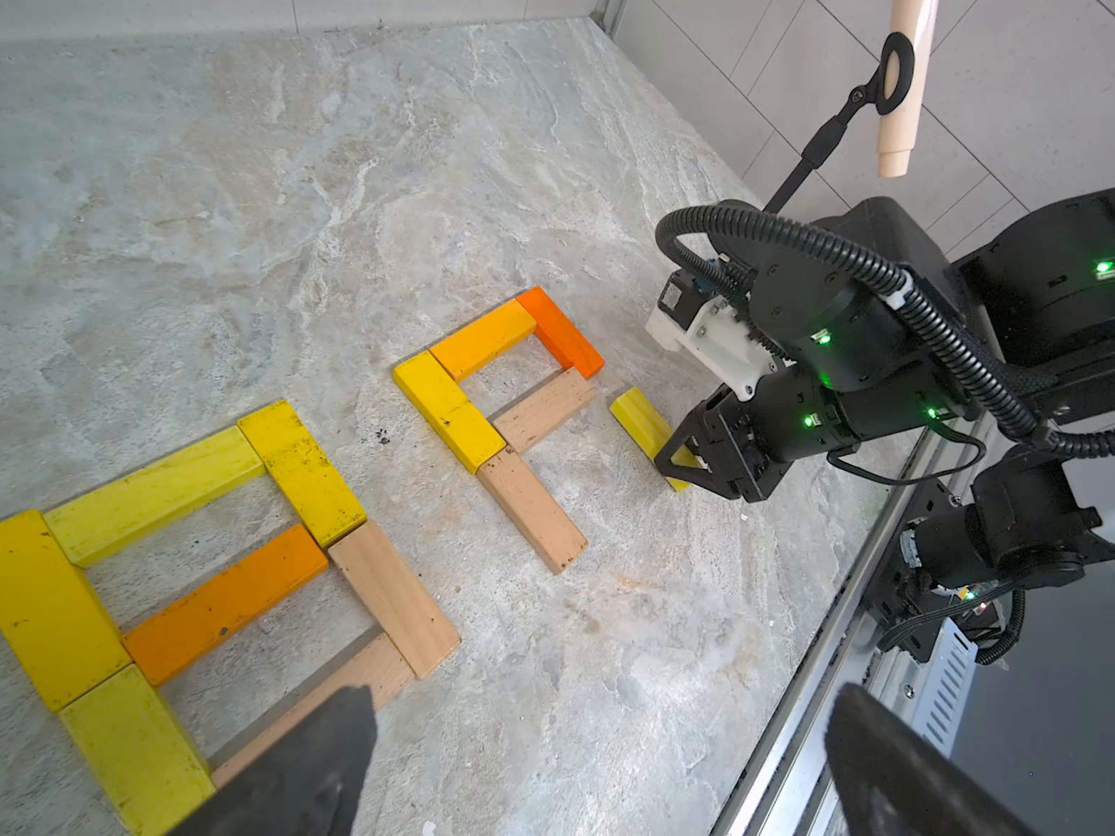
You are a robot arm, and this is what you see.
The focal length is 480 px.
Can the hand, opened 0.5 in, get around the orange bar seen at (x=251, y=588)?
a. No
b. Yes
a.

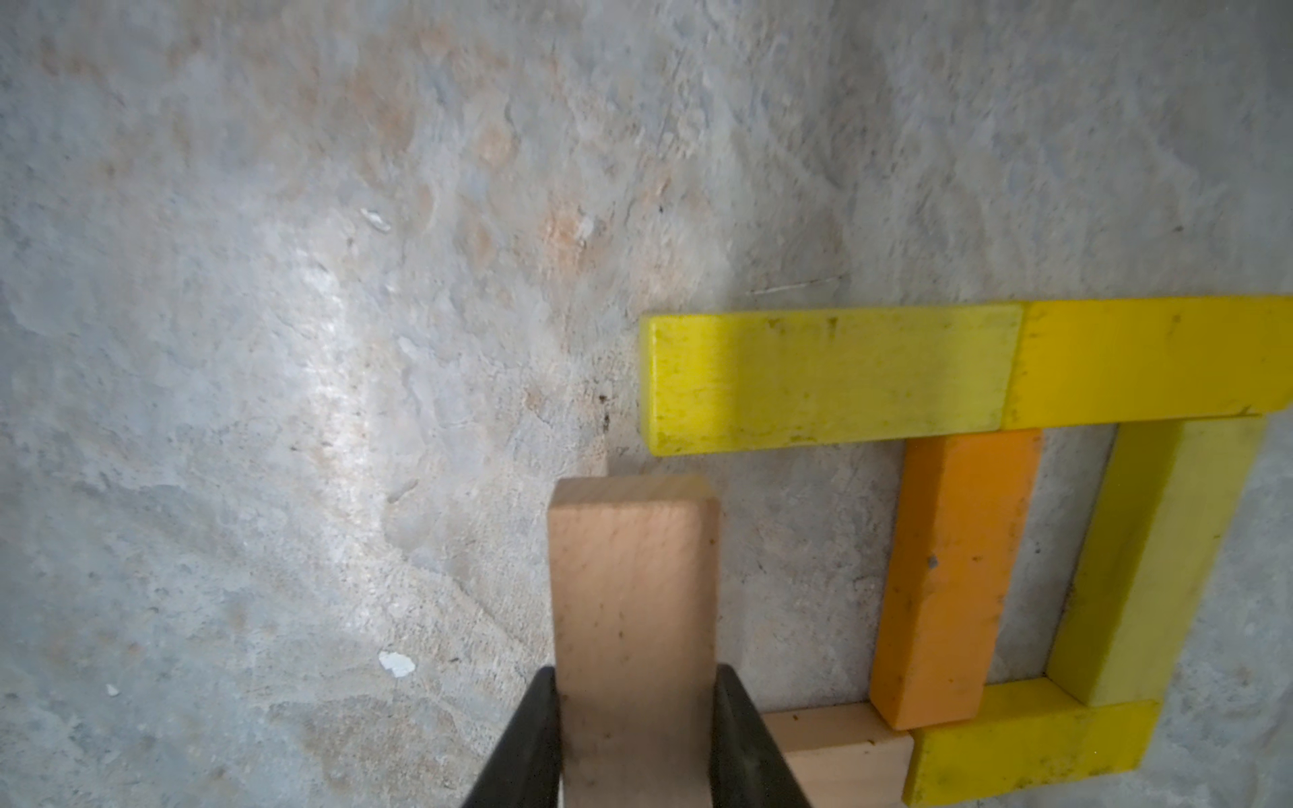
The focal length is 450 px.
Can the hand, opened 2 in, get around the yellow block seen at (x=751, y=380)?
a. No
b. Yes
b.

